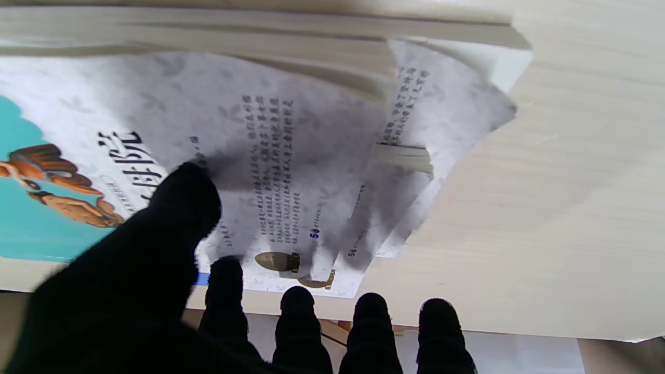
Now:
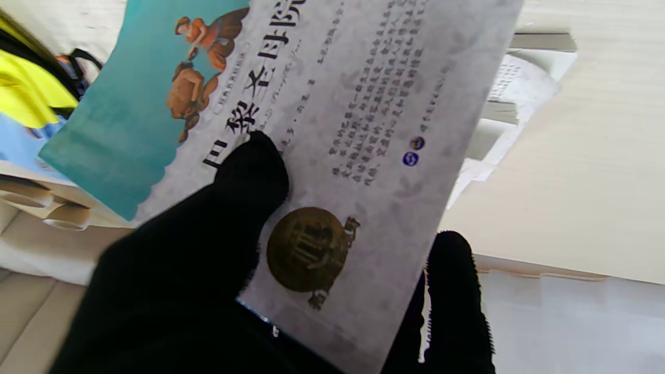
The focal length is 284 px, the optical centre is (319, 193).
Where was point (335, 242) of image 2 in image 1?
moved
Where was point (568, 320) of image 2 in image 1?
out of view
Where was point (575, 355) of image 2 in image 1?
out of view
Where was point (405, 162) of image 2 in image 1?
moved
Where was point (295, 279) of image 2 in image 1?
moved
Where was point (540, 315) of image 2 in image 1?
out of view
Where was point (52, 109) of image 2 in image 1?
out of view
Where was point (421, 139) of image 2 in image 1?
moved
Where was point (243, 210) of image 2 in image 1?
on the gripper
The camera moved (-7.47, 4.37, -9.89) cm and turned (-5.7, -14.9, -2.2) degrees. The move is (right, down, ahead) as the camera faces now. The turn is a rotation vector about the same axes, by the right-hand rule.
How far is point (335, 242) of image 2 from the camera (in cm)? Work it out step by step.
Same point in image 1: it moved, so can't triangulate
Estimated depth ≈ 8.7 cm
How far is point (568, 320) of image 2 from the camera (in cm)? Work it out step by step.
Same point in image 1: out of view, so can't triangulate
Estimated depth ≈ 46.5 cm
